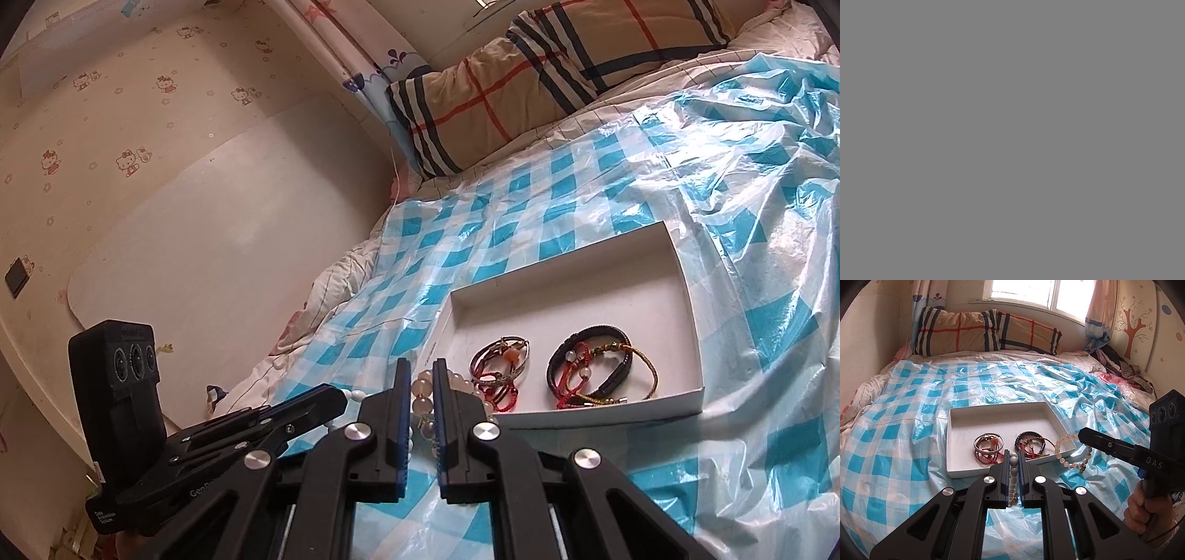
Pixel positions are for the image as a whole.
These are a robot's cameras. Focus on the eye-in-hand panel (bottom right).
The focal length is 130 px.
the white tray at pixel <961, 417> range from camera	0.350 m.
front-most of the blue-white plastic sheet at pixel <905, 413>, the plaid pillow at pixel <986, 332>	The blue-white plastic sheet.
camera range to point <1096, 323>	0.860 m.
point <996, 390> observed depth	0.503 m.
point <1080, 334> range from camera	1.070 m.
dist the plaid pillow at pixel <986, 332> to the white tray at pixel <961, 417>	0.758 m.
